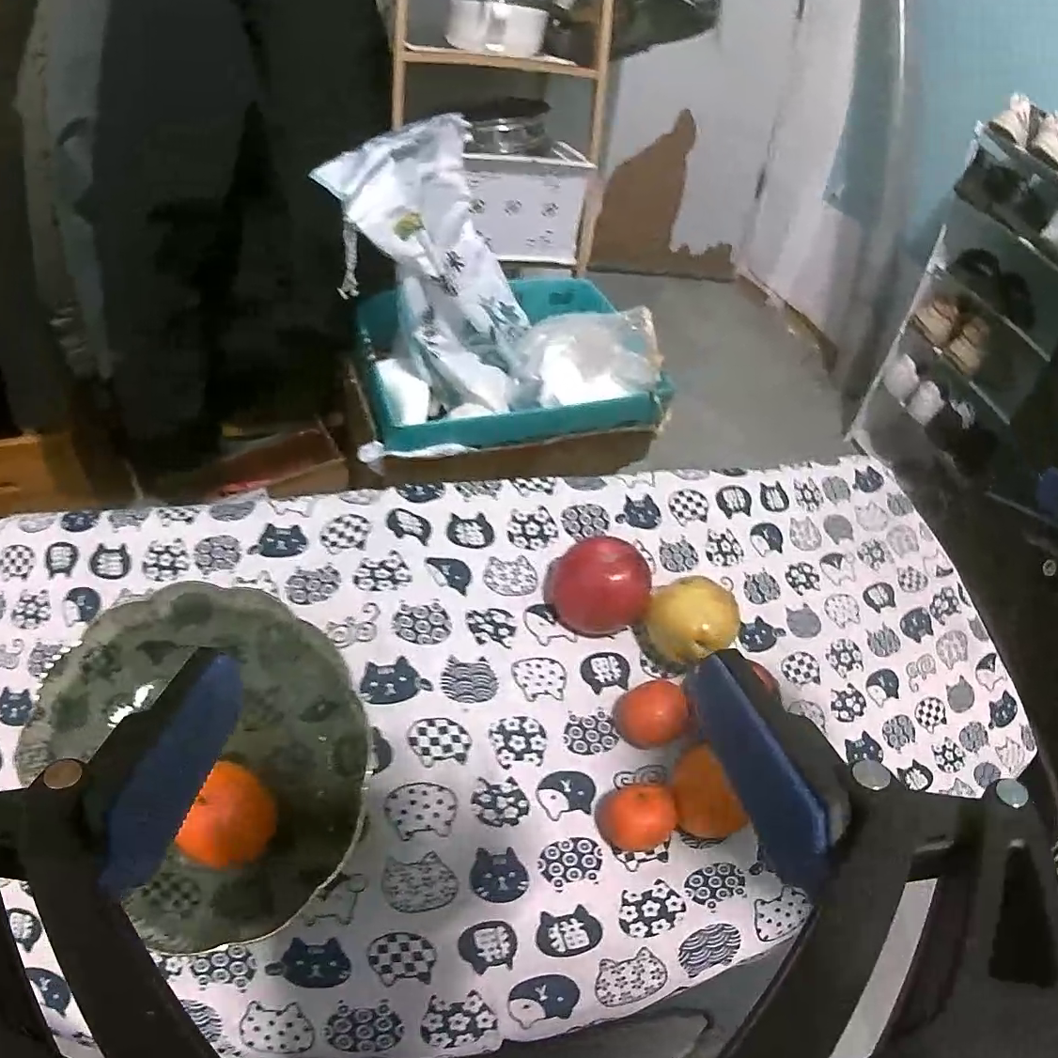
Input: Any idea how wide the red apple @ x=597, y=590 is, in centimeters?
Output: About 7.4 centimeters
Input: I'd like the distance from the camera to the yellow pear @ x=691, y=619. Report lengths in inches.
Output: About 14.5 inches
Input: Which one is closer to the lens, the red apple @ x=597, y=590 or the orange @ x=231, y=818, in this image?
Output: The orange
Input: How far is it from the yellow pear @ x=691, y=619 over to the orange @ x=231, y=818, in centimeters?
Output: About 31.6 centimeters
